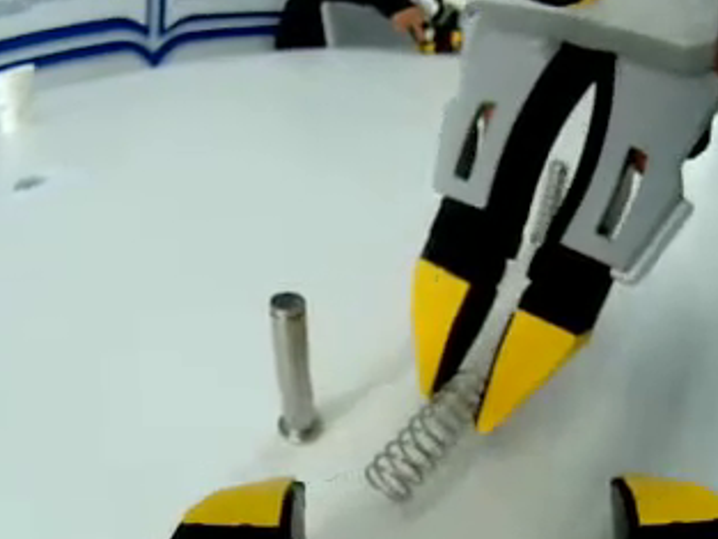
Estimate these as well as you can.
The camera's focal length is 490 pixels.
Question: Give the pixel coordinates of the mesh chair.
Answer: mesh chair not found

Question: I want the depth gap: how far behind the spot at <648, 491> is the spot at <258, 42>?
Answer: 2.259 meters

